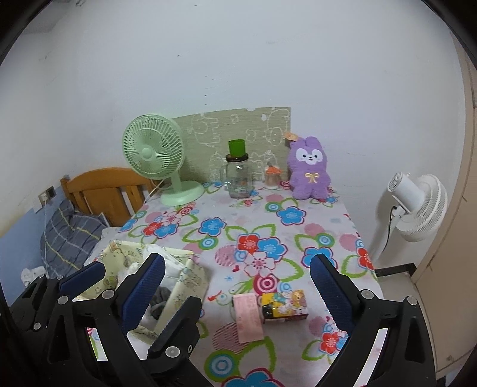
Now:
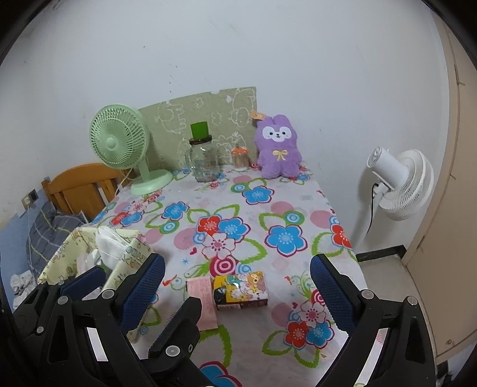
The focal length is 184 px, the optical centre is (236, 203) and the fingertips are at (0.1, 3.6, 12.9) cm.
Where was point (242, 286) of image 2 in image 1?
[287, 303]
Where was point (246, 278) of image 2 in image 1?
[290, 295]
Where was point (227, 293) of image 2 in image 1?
[274, 309]
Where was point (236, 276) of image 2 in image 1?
[281, 294]
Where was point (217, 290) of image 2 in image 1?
[265, 307]
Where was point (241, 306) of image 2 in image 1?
[285, 320]
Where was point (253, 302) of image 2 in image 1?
[296, 316]
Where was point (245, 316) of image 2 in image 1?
[288, 329]
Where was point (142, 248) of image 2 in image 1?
[195, 268]
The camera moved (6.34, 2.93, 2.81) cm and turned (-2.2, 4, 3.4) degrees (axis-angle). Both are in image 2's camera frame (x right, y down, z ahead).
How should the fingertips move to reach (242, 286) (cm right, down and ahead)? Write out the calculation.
Same point in image 1: (287, 303)
Lens distortion: too large to triangulate
Depth: about 23.8 cm
Right of the camera: about 0.7 cm
Down from the camera: about 11.6 cm
From the fingertips = (right, down, depth) - fingertips = (0.7, 11.6, 23.8) - (0.1, 3.6, 12.9) = (0.6, 8.0, 10.9) cm
Between the fingers? no
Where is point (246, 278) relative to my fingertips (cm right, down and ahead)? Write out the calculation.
Same point in image 1: (290, 295)
Lens distortion: too large to triangulate
Depth: about 24.8 cm
Right of the camera: about 1.3 cm
Down from the camera: about 10.6 cm
From the fingertips = (right, down, depth) - fingertips = (1.3, 10.6, 24.8) - (0.1, 3.6, 12.9) = (1.2, 7.0, 11.9) cm
Between the fingers? no
